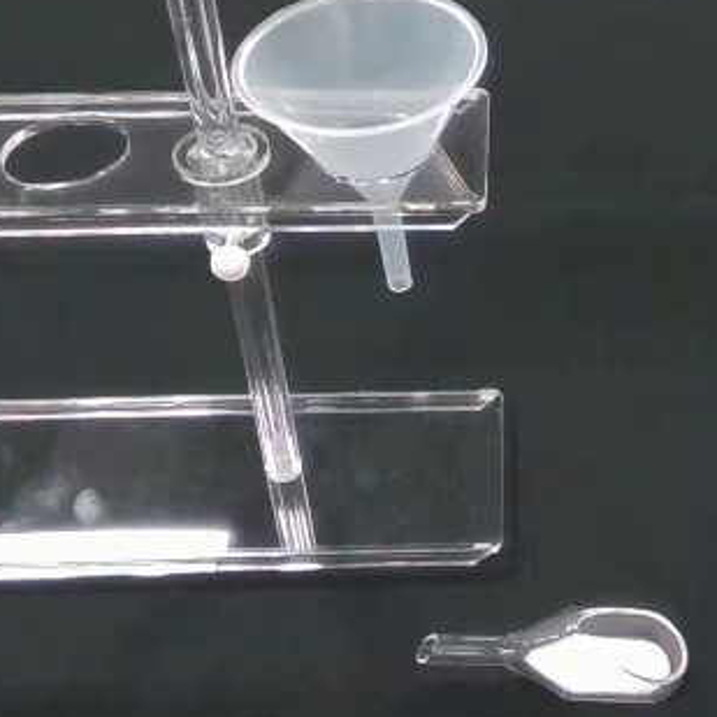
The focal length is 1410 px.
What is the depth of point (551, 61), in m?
0.911
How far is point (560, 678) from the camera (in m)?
0.558
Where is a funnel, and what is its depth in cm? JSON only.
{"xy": [363, 91], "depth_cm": 52.1}
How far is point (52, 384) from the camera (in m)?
0.690
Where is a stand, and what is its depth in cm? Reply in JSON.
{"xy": [77, 154], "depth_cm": 54.2}
